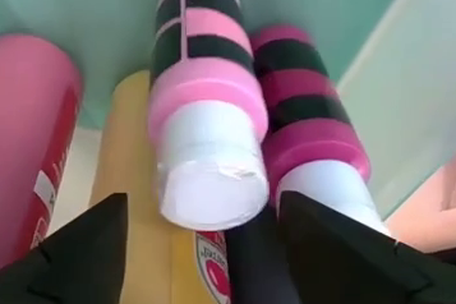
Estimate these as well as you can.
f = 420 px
In this photo, which edge of the pale pink bottle located at [208, 107] faces toward the magenta bottle located at [309, 114]: left or right?
right
The arm must reach the magenta bottle located at [309, 114], starting from the pale pink bottle located at [208, 107]; which direction across the image is that, left or right?
right
